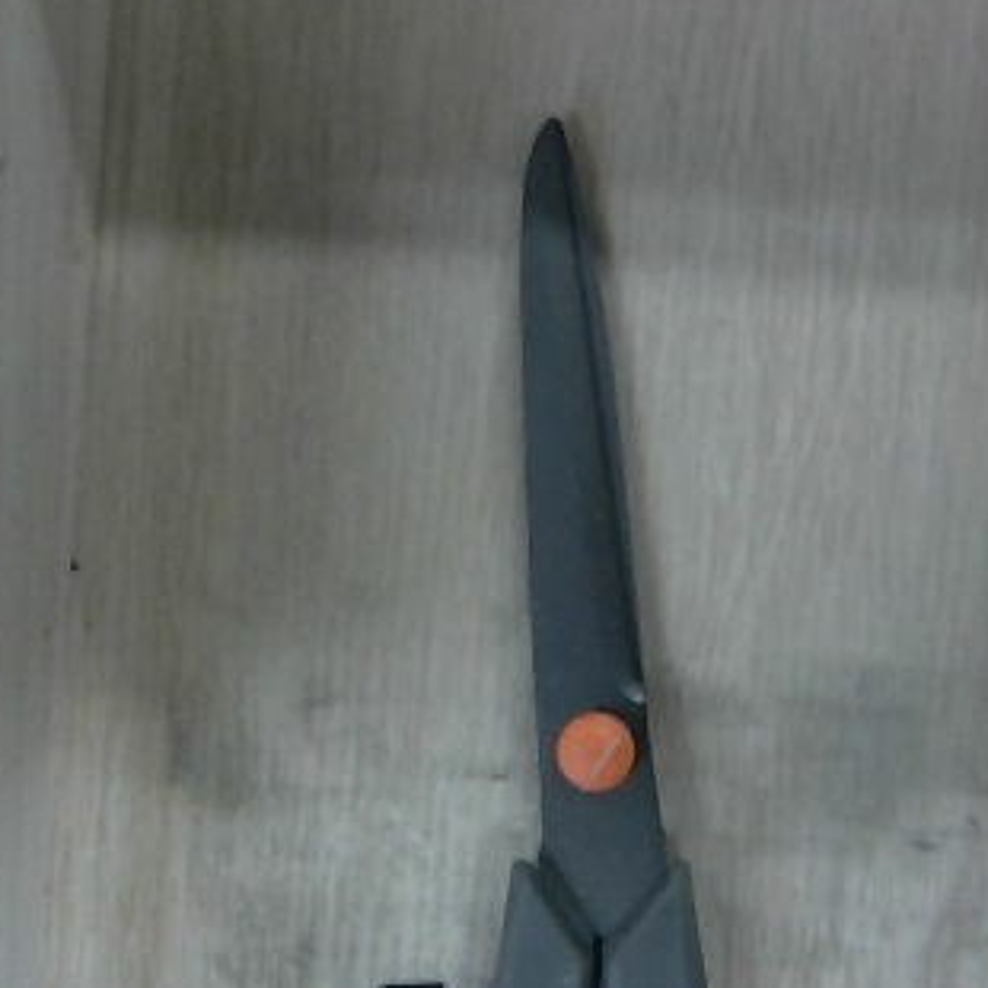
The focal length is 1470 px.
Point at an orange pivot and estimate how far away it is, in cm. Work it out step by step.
Pixel: (597, 744)
Endpoints: (556, 752), (635, 752)
Apparent size = 635 - 556 = 79 px
Physical size ≈ 1.0 cm
Distance from the camera = focal length · physical size / apparent size = 1470 · 1.0 / 79 = 18.6 cm
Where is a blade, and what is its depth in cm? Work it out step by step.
Pixel: (603, 839)
Endpoints: (529, 166), (613, 930)
Apparent size = √((613 - 529)² + (930 - 166)²) = 769 px
Physical size ≈ 9.9 cm
Distance from the camera = focal length · physical size / apparent size = 1470 · 9.9 / 769 = 18.9 cm
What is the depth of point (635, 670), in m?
0.189
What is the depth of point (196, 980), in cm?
19.7
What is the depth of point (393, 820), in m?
0.195
